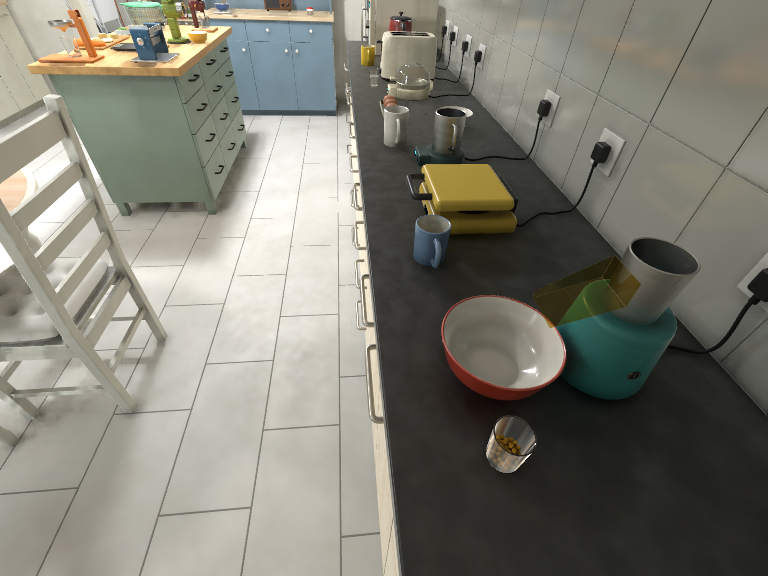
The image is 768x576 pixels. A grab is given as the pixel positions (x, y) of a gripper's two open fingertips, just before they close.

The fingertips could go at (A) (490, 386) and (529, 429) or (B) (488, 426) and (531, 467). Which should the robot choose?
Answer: B

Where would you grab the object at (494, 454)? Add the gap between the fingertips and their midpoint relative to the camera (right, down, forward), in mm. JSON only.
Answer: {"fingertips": [[482, 428], [535, 465]], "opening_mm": 73, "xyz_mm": [158, 201, 473]}

